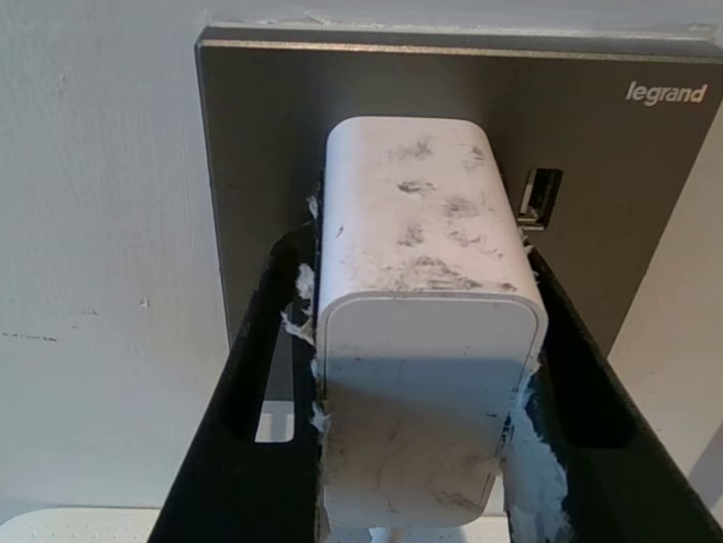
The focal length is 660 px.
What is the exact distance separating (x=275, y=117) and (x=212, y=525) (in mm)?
62

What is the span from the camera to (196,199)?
125mm

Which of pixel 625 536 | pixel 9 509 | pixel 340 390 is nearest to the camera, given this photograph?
pixel 625 536

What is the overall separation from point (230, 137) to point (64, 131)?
0.110 ft

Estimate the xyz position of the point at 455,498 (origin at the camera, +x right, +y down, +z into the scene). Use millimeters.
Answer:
(16, 39, 113)

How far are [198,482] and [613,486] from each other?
0.047 m

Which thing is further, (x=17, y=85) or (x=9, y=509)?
(x=9, y=509)

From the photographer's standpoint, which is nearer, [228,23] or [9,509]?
[228,23]

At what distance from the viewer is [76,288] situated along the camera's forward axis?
14.0cm

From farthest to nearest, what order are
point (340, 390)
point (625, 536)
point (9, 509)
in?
point (9, 509)
point (340, 390)
point (625, 536)

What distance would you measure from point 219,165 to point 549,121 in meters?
0.054

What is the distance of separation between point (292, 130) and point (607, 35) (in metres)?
0.052

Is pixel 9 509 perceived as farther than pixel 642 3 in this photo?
Yes

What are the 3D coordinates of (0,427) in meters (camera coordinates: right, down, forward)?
(-0.098, 0.042, 0.173)

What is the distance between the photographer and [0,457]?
0.182m

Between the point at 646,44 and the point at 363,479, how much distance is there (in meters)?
0.083

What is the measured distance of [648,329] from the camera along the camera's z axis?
0.146 meters

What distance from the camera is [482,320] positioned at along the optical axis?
3.37 inches

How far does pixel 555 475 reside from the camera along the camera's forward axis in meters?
0.078

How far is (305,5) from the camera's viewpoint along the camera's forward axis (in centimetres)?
10.2

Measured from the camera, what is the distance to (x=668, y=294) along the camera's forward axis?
0.458ft

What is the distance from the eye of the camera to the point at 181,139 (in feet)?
0.383

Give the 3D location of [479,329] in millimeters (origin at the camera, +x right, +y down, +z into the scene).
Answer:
(15, 8, 87)
